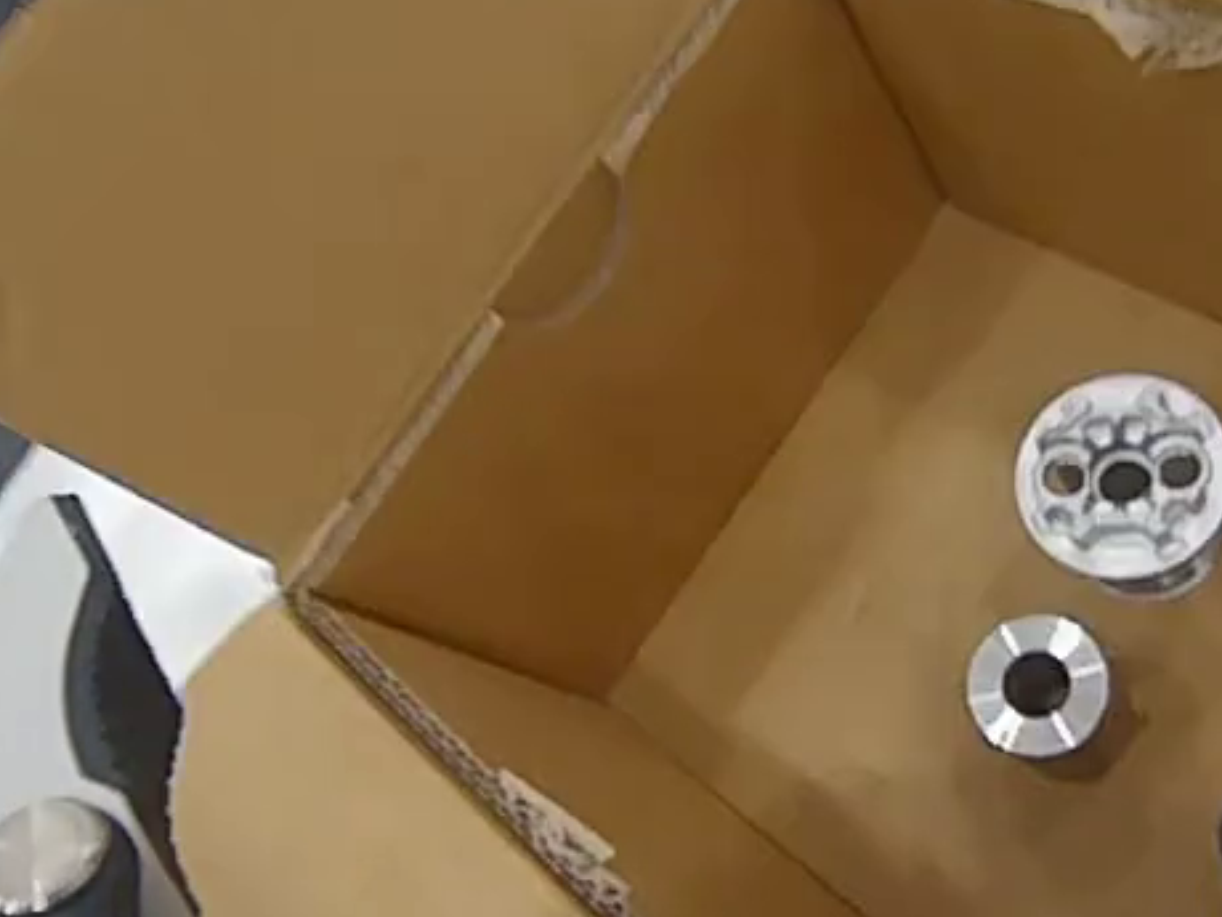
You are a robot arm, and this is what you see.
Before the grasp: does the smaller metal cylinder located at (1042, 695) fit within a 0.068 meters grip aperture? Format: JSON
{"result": true}
